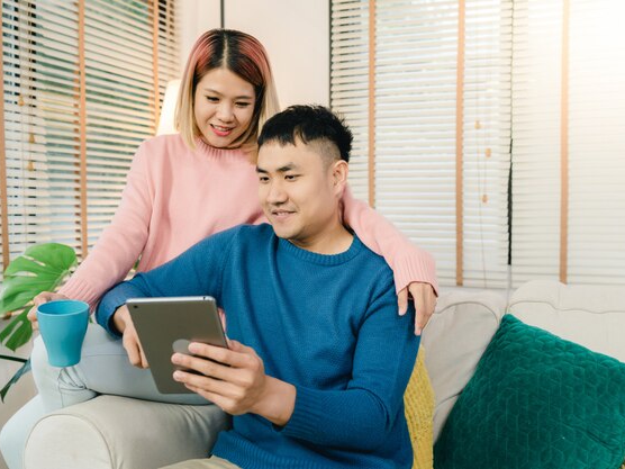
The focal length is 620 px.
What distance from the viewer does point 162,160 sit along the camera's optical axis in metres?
1.70

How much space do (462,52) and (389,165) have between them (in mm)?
673

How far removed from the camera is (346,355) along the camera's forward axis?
1230 millimetres

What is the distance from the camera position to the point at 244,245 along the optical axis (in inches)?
54.8

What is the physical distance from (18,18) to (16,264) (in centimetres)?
101

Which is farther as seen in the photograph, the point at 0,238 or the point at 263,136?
the point at 0,238

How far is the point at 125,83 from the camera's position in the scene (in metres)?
3.00

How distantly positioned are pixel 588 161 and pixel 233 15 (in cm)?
206

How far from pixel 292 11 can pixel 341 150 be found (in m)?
2.31

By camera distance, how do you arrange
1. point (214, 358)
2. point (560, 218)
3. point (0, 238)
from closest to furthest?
point (214, 358) → point (0, 238) → point (560, 218)

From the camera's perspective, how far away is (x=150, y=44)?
3.19 m

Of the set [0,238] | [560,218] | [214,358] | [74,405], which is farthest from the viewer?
[560,218]

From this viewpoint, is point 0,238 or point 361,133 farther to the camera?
point 361,133

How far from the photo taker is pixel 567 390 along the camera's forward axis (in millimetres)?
1451

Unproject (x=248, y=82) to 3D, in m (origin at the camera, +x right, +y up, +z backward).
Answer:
(-0.17, 0.40, -1.62)

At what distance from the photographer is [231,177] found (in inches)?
67.7

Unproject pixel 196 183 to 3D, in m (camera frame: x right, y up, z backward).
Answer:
(-0.32, 0.14, -1.71)

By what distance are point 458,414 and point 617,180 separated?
1801 mm

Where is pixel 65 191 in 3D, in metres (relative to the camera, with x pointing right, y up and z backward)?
(-1.05, 0.18, -2.63)

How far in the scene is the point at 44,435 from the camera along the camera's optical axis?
1223 millimetres

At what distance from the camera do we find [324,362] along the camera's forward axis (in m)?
1.23

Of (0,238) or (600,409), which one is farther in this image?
(0,238)

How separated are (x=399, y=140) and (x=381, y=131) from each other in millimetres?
111
